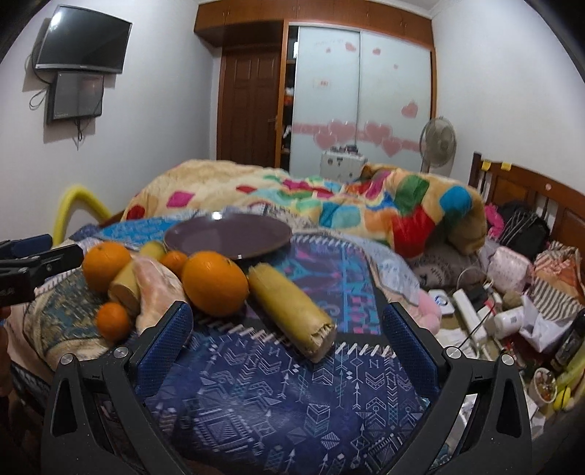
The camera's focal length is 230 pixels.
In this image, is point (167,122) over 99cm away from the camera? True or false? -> true
